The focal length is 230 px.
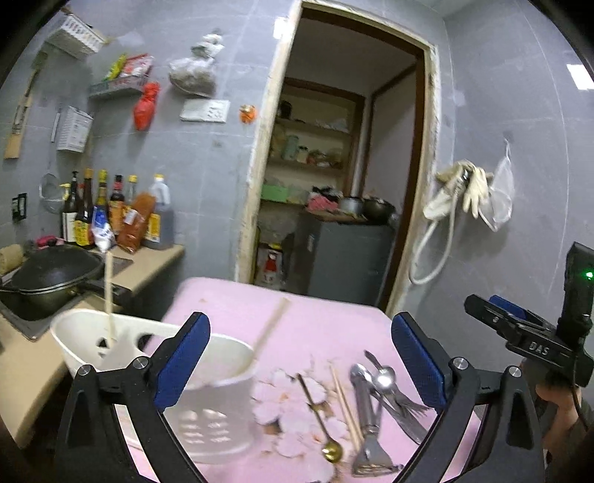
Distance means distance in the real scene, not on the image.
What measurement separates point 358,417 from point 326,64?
2419 millimetres

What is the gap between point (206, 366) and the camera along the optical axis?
0.561 ft

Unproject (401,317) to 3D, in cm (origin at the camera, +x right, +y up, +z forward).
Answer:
(4.9, -3.2, 9.7)

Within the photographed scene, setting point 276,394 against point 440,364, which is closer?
point 440,364

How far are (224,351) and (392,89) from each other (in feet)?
6.45

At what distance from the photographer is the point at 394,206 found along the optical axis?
132.1cm

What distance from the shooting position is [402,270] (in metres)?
0.96

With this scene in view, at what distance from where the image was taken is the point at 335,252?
124.8 centimetres

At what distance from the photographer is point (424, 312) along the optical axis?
0.93 meters

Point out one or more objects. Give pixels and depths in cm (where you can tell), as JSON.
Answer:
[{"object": "white utensil holder", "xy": [208, 390], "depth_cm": 11.6}, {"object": "pink table", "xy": [327, 320], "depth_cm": 45.5}, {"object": "gold spoon", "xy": [319, 420], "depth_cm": 21.7}, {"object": "black wok", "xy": [56, 275]}, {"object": "steel peeler", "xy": [366, 416], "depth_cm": 21.8}, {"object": "chopstick", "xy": [345, 406], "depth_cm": 24.4}]

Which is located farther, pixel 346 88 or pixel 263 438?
pixel 346 88

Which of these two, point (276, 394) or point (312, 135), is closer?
point (276, 394)

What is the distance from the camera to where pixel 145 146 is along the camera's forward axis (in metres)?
0.65

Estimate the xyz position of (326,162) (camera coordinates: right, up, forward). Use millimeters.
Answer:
(270, 831, 2028)

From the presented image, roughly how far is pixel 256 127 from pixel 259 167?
145 mm

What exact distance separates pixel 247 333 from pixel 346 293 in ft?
3.47

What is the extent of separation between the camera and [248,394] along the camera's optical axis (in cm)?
14.0

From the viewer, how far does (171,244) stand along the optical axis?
0.71 meters
